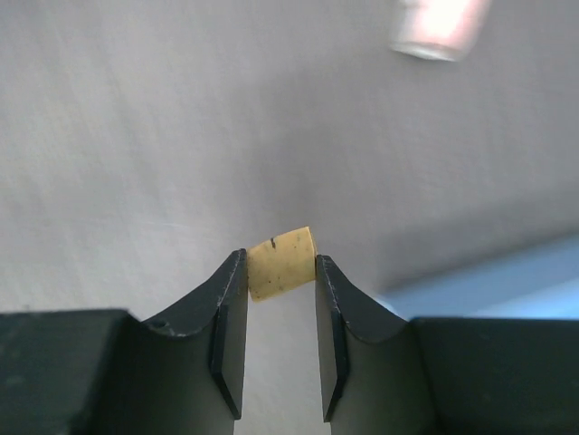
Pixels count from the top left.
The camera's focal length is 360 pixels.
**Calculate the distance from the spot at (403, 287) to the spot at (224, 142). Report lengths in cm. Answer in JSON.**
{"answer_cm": 15.2}

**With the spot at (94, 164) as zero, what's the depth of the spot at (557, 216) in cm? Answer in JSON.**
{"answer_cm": 3.9}

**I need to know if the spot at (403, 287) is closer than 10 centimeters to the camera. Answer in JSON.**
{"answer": false}

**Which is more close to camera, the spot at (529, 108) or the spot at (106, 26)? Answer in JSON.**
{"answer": "spot at (106, 26)"}

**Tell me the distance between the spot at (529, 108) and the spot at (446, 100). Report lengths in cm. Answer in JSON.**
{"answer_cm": 6.1}

